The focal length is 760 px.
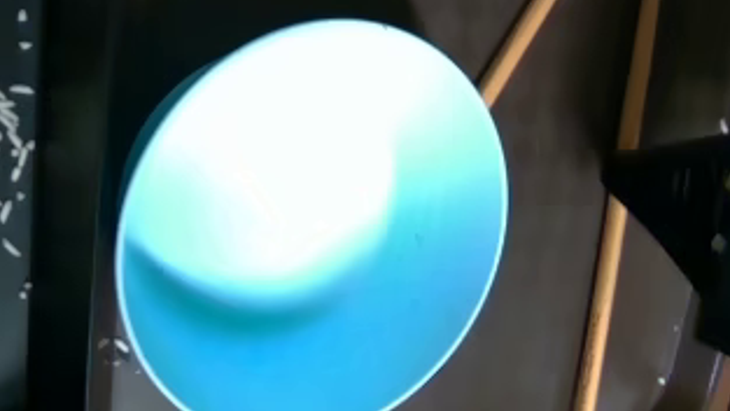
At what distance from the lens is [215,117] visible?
0.224m

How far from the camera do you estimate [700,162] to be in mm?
274

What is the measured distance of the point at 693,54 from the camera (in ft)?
1.104

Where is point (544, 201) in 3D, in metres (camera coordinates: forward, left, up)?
(0.315, -0.069, 0.001)

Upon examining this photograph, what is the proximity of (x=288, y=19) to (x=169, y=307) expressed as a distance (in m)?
0.096

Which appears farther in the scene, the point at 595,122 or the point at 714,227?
the point at 595,122

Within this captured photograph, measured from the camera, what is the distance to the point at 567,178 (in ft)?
1.044

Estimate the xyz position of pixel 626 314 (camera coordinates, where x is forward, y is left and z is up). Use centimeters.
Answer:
(36.0, -11.4, -4.8)

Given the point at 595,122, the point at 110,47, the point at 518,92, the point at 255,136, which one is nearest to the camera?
the point at 110,47

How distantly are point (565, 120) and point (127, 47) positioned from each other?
17.5cm

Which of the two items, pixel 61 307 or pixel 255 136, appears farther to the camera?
pixel 255 136

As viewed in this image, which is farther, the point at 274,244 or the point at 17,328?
the point at 274,244

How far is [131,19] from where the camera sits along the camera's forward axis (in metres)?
0.208

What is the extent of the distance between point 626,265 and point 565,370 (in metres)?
0.053

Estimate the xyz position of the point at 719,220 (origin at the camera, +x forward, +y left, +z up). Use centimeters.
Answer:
(26.6, -11.3, -0.5)

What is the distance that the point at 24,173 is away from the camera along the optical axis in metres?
0.203

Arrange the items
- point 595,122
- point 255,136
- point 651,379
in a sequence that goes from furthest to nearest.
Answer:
point 651,379 > point 595,122 > point 255,136

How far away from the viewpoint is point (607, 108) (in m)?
0.319

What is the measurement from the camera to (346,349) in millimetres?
251

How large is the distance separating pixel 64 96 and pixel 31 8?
0.084ft

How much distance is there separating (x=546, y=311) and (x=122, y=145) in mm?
197

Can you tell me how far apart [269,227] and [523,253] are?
0.384 ft

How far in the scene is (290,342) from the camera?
0.825 feet
